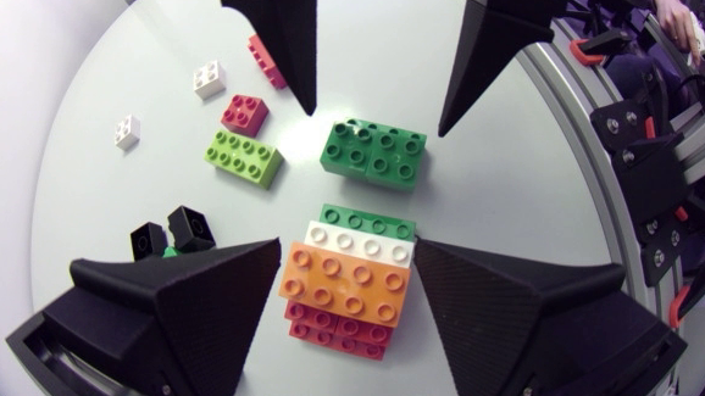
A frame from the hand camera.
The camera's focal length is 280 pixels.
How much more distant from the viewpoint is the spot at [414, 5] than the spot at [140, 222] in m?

About 0.04 m.

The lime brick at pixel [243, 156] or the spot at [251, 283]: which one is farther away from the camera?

The lime brick at pixel [243, 156].

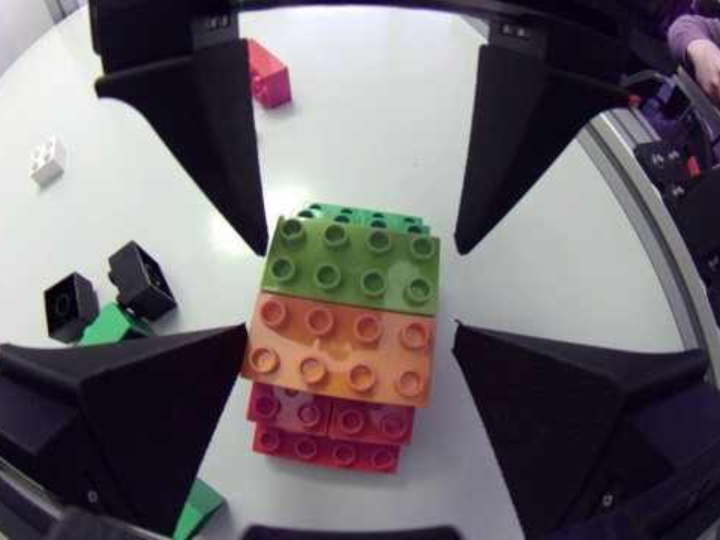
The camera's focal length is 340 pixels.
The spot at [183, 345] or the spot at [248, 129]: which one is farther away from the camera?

The spot at [248, 129].

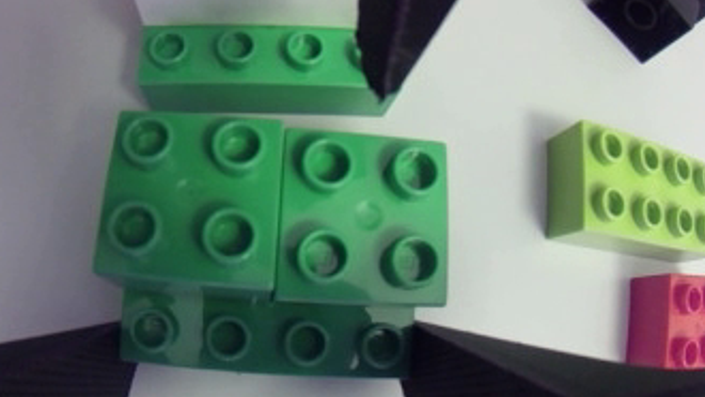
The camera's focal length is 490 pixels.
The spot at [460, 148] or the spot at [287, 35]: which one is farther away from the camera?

The spot at [460, 148].

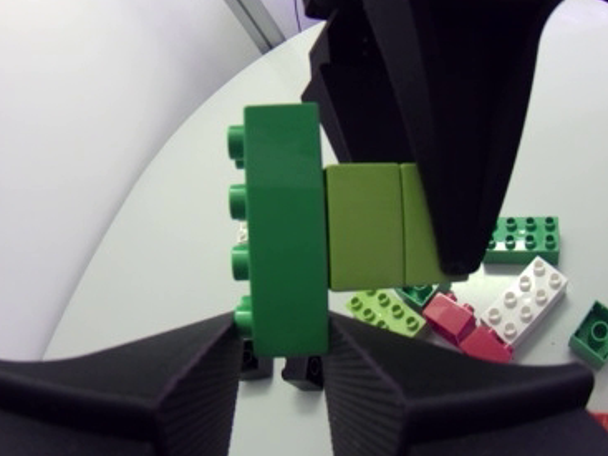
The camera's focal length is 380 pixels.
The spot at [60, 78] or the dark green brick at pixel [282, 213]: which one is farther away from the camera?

The spot at [60, 78].

